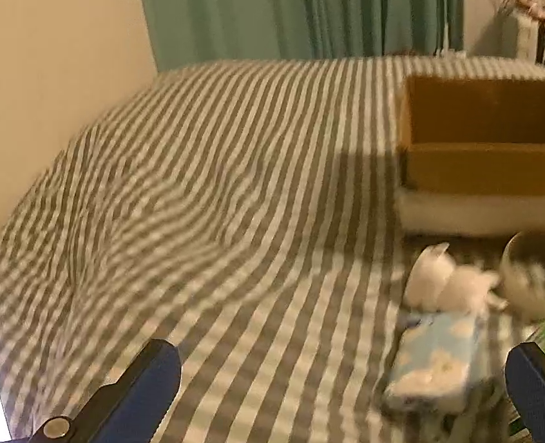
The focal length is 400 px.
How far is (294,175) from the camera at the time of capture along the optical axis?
17.48 inches

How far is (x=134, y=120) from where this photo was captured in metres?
0.569

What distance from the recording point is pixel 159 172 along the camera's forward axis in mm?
472

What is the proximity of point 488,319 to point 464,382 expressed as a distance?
0.255 feet

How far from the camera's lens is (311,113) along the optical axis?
547 millimetres

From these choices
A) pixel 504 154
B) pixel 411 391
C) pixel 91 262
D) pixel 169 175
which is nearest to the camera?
pixel 411 391

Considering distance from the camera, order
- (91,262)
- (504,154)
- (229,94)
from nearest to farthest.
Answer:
(504,154) → (91,262) → (229,94)

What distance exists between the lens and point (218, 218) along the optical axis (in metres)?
0.400

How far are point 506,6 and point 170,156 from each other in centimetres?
196.1

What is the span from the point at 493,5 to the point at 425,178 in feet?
6.394

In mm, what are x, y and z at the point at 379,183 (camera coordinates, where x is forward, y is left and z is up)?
(408, -112, 41)

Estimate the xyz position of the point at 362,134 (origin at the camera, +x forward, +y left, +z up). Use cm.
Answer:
(49.0, -11.3, 11.2)

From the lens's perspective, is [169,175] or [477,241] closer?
[477,241]

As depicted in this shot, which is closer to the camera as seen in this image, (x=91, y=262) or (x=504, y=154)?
(x=504, y=154)

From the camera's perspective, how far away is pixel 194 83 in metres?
0.631

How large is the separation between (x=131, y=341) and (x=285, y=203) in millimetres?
227

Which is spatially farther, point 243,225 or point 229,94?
point 229,94

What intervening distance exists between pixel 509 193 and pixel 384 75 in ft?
1.358

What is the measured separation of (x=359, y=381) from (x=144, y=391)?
6.91 inches

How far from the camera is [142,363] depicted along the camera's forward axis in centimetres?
9.1

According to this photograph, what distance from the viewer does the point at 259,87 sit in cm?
61.1

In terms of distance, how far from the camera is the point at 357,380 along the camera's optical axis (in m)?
0.230

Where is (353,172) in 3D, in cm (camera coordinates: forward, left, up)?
(43.0, -8.9, 5.4)
